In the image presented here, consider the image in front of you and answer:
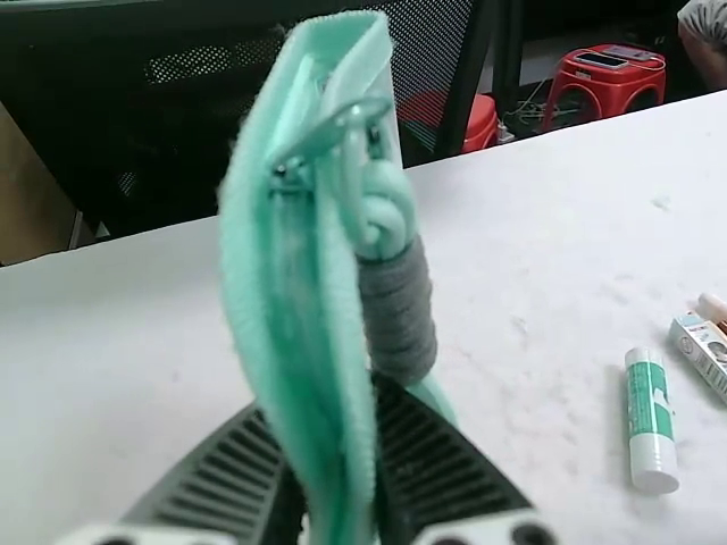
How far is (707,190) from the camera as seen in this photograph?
43.1 centimetres

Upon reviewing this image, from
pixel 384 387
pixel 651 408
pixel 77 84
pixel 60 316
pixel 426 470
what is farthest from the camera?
pixel 77 84

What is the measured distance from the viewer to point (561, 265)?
0.375 m

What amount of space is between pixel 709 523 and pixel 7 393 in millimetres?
397

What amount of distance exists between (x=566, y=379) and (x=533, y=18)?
2.048 metres

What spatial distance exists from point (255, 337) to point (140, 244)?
38.6 cm

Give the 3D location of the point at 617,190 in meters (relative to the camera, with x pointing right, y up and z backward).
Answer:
(0.216, 0.072, -0.441)

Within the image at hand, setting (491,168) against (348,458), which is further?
(491,168)

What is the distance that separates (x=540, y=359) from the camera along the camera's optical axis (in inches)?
12.21

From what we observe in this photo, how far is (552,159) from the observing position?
0.490m

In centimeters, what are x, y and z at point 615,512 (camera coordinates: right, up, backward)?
(11.6, -11.0, -23.8)

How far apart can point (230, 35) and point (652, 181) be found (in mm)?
388

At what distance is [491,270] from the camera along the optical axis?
37.5cm

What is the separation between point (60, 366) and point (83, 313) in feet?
0.162

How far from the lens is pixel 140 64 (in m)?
0.471

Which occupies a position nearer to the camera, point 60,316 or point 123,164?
point 60,316

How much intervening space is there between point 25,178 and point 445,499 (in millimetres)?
1332

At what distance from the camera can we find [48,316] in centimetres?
38.1

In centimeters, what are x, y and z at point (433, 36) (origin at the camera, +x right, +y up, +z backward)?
(7.0, 24.2, -52.5)

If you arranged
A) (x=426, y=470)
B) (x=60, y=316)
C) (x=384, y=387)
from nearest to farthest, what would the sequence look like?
(x=426, y=470), (x=384, y=387), (x=60, y=316)

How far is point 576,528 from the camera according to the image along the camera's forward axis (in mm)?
234

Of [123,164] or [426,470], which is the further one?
[123,164]

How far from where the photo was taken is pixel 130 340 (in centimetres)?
35.4
